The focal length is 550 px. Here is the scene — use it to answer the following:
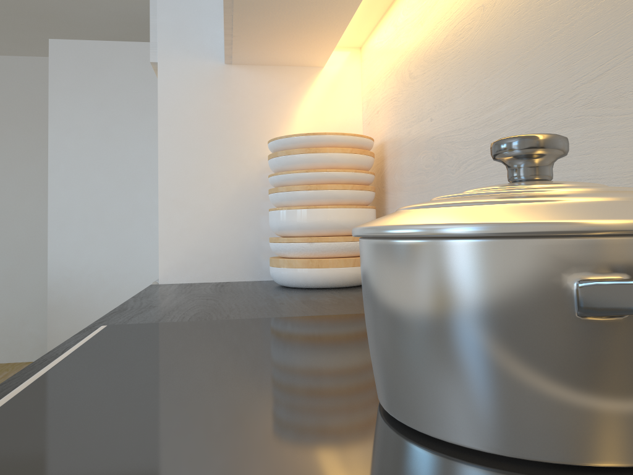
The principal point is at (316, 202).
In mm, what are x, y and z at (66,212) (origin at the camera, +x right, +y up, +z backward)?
(-1647, -62, -3604)

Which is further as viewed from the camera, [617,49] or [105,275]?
[105,275]

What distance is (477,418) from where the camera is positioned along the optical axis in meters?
0.30

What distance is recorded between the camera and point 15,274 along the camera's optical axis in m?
4.79

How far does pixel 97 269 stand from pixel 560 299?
371cm

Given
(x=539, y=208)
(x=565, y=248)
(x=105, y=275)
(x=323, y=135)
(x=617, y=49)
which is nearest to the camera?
(x=565, y=248)

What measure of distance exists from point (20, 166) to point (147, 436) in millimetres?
5177

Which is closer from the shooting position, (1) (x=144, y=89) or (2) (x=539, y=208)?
(2) (x=539, y=208)

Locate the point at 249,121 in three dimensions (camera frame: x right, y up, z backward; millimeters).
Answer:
(-186, 226, -1520)

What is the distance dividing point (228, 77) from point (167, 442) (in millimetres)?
1291

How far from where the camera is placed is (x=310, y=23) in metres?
1.23

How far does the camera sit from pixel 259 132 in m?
1.52

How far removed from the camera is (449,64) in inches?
37.7

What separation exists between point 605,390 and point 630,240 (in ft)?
0.25

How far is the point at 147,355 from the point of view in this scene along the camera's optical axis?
1.89 feet

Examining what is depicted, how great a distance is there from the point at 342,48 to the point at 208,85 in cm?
40

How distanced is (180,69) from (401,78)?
24.9 inches

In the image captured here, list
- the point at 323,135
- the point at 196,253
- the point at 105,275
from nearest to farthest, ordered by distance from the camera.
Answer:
the point at 323,135 < the point at 196,253 < the point at 105,275

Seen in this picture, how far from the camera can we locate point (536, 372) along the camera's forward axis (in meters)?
0.28

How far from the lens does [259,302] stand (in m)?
1.03

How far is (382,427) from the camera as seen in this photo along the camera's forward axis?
0.35 meters

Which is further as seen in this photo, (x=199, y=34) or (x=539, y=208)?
(x=199, y=34)

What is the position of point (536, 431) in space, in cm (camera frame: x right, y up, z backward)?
(12, -12, -29)
